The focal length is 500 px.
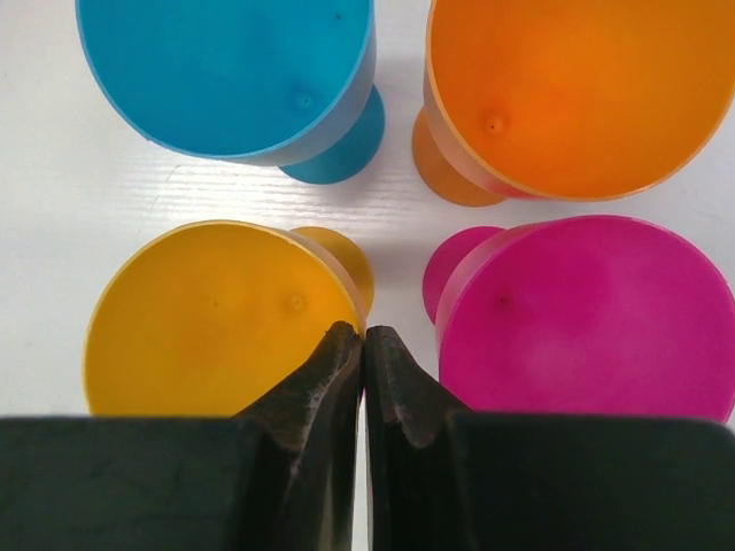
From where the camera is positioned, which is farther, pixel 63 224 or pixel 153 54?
pixel 63 224

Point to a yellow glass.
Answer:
(199,321)

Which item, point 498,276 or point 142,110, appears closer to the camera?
point 142,110

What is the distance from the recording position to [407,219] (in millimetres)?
299

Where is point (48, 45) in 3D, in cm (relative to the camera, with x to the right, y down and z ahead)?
(-19.2, -13.9, 29.6)

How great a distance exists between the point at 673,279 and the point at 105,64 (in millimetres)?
179

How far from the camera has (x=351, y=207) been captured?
0.981 feet

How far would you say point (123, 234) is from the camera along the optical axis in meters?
0.306

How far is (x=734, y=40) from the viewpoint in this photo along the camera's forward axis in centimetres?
12.6

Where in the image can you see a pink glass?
(598,317)

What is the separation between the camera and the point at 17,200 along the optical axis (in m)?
0.307

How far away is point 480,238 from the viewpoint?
29.8cm

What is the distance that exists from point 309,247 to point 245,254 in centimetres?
5.1

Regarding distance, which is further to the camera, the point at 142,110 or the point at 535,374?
the point at 535,374

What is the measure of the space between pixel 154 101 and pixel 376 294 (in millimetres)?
182

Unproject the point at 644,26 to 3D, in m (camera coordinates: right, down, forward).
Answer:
(0.085, -0.076, 0.149)

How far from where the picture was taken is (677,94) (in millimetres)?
141

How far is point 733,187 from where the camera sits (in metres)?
0.289

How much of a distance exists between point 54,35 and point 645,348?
0.355 metres
